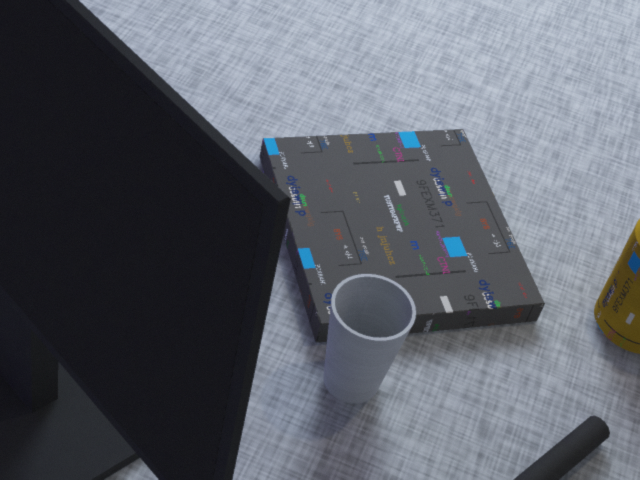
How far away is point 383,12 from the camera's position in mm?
1483

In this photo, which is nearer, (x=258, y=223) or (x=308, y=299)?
(x=258, y=223)

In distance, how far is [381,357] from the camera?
1.015 m

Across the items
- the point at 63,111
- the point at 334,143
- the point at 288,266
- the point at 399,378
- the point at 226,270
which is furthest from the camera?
the point at 334,143

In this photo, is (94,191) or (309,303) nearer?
(94,191)

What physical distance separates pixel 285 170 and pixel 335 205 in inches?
2.59

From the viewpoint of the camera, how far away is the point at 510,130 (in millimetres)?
1368

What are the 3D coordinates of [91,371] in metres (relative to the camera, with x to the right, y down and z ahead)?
(-0.158, 0.091, 0.834)

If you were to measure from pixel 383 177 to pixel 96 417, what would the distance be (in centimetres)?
40.2

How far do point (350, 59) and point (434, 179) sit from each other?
0.232 meters

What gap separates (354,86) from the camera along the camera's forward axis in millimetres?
1376

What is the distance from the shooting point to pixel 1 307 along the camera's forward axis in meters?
0.951

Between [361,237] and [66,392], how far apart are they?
1.068ft

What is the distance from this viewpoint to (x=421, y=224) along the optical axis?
1.201 metres

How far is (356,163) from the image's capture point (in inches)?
49.08

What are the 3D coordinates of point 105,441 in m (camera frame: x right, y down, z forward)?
(-0.176, 0.166, 0.994)

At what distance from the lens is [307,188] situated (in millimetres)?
1210
